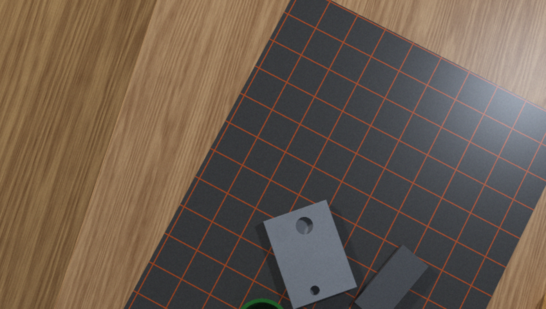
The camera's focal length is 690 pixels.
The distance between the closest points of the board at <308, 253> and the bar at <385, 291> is 8 mm.
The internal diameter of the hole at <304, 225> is 17 mm.
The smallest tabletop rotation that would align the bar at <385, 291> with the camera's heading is 42°.
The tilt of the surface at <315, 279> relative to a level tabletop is 0°.
